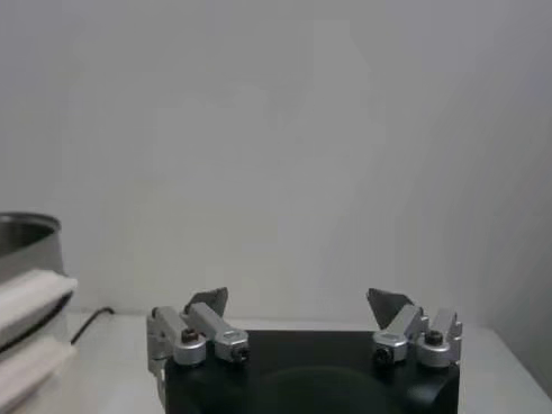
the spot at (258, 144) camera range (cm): 56
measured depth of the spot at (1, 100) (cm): 62
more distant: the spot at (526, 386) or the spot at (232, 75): spot at (232, 75)
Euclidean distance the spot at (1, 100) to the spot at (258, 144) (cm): 44
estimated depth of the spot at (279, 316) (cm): 61
